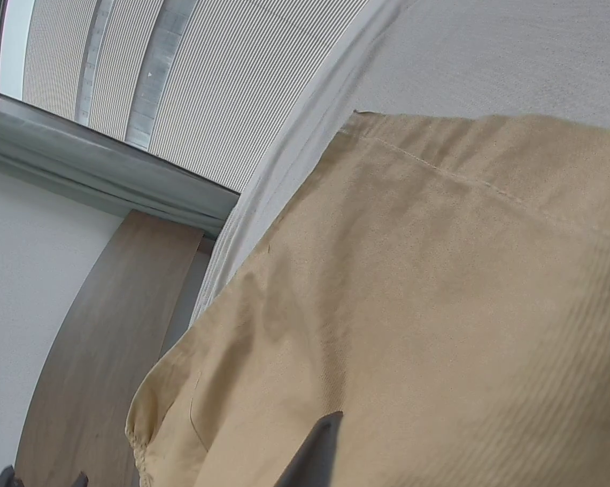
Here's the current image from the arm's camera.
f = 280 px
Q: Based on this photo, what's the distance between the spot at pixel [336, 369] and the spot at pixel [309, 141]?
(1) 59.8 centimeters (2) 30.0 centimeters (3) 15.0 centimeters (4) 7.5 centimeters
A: (2)
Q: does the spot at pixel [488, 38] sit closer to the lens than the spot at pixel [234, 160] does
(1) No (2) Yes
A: (2)
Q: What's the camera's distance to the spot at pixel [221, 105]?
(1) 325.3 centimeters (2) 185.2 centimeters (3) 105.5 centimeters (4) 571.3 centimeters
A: (3)
